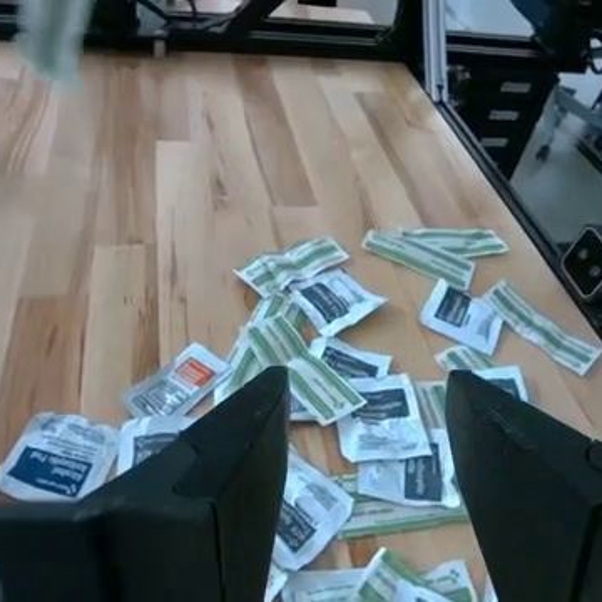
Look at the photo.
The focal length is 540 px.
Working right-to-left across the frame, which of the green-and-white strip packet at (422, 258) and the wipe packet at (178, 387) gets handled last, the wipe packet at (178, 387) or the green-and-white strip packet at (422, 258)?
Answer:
the wipe packet
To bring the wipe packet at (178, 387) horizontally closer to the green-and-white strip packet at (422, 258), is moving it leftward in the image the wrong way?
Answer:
yes
